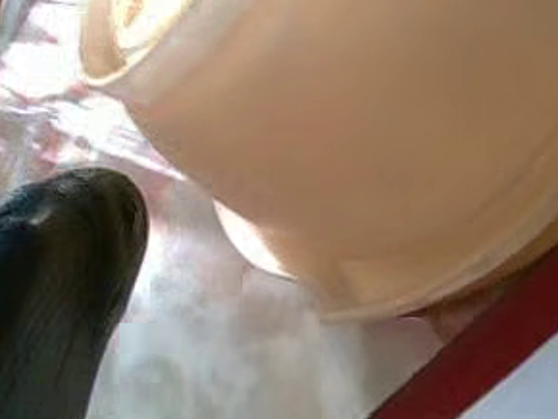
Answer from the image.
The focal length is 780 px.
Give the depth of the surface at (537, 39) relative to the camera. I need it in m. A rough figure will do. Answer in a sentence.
The surface at (537, 39) lies at roughly 0.10 m from the camera.
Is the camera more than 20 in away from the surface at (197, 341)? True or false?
False.
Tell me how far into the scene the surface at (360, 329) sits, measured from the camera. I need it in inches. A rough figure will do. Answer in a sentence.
The depth of the surface at (360, 329) is 6 in.
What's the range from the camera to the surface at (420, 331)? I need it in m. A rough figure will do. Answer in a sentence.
The distance from the camera to the surface at (420, 331) is 0.13 m.
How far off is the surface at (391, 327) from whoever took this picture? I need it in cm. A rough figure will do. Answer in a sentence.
The surface at (391, 327) appears at a camera distance of 13 cm.
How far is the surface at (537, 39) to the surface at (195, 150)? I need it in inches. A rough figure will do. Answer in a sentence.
From the surface at (537, 39) to the surface at (195, 150) it is 2 in.
